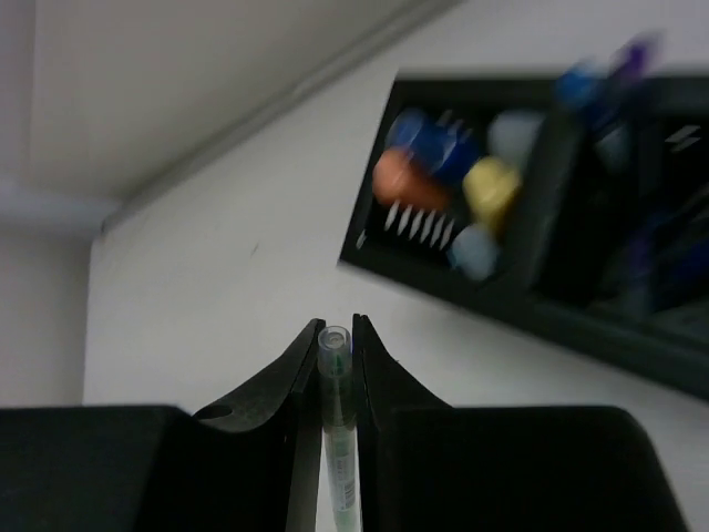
Looking at this photo, what's the depth of the black box at column 499, row 309? about 0.177 m
Kindly provide the distance between the slim grey-green pen at column 337, row 443 and the black box at column 499, row 309. about 0.085 m
Distance from camera: which is greater, the slim grey-green pen at column 337, row 443 or the spot at pixel column 205, row 207? the spot at pixel column 205, row 207
I want to know how far the spot at pixel column 82, row 300 is from the camera. about 0.831 m
Estimate how far the spot at pixel column 484, row 128 lies from the spot at pixel column 476, row 353 in the physical scene. about 0.173 m
distance from the spot at pixel column 622, row 350 to the spot at pixel column 205, row 207? about 0.526 m
Say the depth of the spot at pixel column 214, row 356. about 0.516 m
